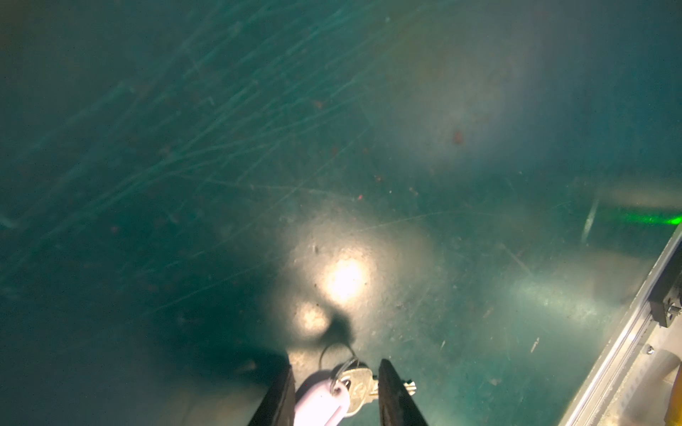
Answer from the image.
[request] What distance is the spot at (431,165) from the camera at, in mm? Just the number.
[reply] 104
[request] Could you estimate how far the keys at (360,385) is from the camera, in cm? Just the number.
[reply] 11
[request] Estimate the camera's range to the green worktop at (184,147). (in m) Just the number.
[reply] 0.07
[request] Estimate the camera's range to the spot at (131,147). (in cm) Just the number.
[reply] 6
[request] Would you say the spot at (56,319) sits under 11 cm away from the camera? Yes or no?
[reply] Yes.
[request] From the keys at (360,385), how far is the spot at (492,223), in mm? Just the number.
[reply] 103
